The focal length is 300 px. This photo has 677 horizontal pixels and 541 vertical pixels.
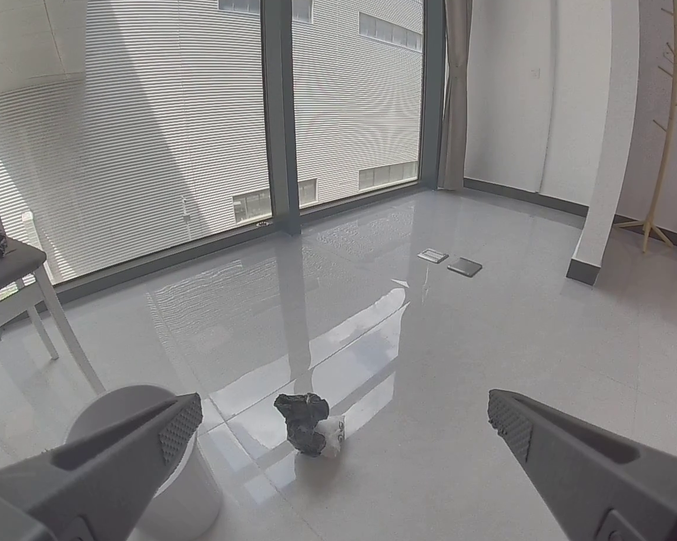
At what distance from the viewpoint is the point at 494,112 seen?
2.134m

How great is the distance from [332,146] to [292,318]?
1213 mm

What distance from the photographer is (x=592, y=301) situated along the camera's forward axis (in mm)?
1024

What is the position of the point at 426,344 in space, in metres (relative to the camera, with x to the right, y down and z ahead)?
(0.267, 0.227, 0.898)

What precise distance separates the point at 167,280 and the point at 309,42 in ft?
4.682

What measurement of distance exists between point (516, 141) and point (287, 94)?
1.877 metres

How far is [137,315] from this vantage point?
997 millimetres

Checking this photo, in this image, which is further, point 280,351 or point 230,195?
point 230,195

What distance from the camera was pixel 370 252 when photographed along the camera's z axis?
1446 mm

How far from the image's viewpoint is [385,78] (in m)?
1.886

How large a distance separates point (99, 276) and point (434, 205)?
6.684ft

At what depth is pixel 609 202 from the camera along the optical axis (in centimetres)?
96.6

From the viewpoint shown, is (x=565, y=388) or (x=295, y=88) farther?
(x=295, y=88)

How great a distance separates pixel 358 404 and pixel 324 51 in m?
1.752

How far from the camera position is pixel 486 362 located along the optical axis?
0.817 m

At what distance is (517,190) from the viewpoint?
2249 millimetres

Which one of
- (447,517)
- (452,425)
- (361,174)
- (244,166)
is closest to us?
(447,517)

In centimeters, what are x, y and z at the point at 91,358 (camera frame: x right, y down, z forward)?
(-77.6, 29.2, 79.1)

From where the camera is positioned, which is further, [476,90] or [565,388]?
[476,90]

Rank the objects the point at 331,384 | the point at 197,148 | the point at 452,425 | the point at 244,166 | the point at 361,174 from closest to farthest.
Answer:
the point at 452,425
the point at 331,384
the point at 197,148
the point at 244,166
the point at 361,174

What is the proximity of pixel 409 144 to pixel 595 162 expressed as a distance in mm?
1464

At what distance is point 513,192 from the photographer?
227.9 cm

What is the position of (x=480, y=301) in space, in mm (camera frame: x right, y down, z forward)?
(529, 120, 1079)
